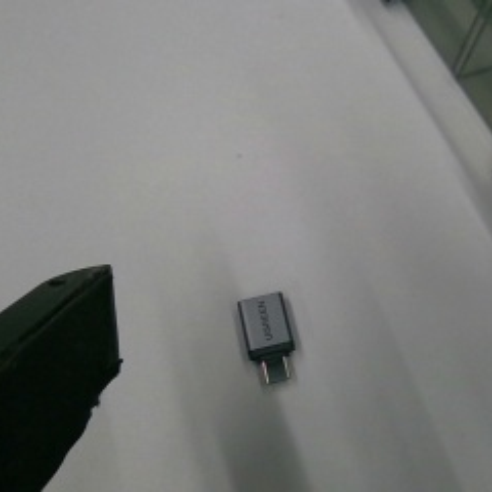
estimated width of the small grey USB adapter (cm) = 1.4
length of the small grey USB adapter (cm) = 2.7
